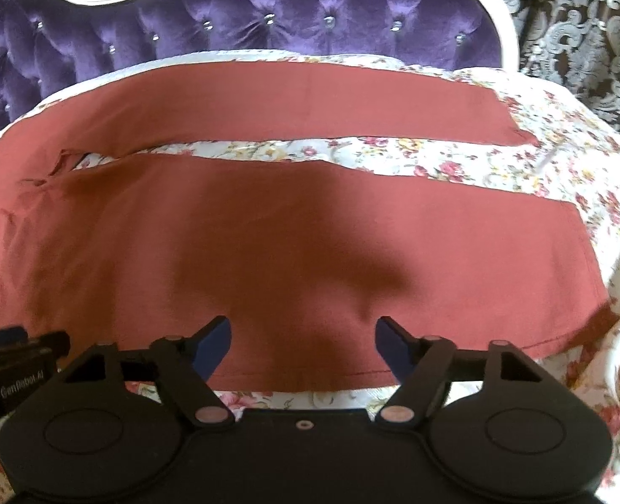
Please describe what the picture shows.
A dark gripper with two fingers is positioned before a reddish garment or cloth spread on a floral-patterned bed, with a purple tufted headboard behind it.

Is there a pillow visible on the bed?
No, no pillow is visible.

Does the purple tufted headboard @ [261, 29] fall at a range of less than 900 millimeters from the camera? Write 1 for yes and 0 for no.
1

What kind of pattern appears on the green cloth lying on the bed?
The cloth is plain and reddish, not green.

